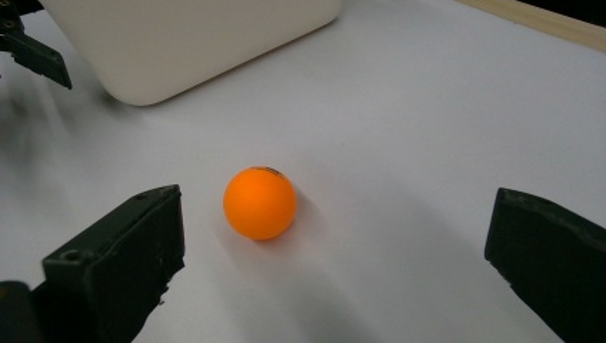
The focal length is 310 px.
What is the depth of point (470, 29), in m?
0.309
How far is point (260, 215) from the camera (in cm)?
15.9
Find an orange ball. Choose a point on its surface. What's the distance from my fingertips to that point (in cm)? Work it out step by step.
Where the fingertips would meet: at (327, 189), depth ≈ 11.2 cm
Orange ball: at (259, 197), depth ≈ 15.9 cm
Forward = object depth − fingertip depth = 15.9 − 11.2 = 4.7 cm
Right of the fingertips ≈ -3.1 cm
Down from the fingertips ≈ 0.7 cm
Distance = √(forward² + right² + down²) = √(4.7² + (-3.1)² + 0.7²) = 5.7 cm
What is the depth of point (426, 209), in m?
0.187
